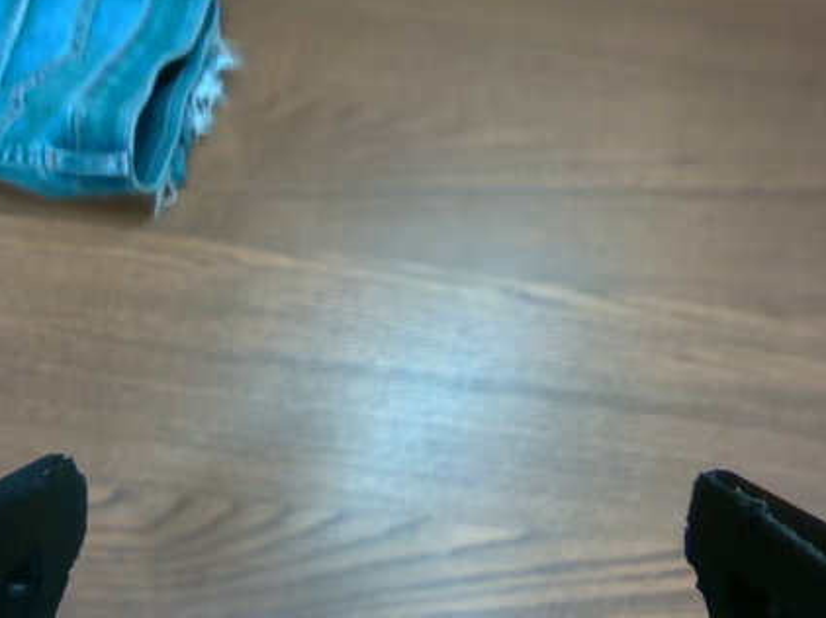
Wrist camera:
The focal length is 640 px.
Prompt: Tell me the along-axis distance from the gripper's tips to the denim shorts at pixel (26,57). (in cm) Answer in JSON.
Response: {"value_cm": 35}

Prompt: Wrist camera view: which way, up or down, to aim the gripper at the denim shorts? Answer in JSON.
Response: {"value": "up"}

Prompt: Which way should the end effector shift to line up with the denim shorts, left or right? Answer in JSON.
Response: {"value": "left"}

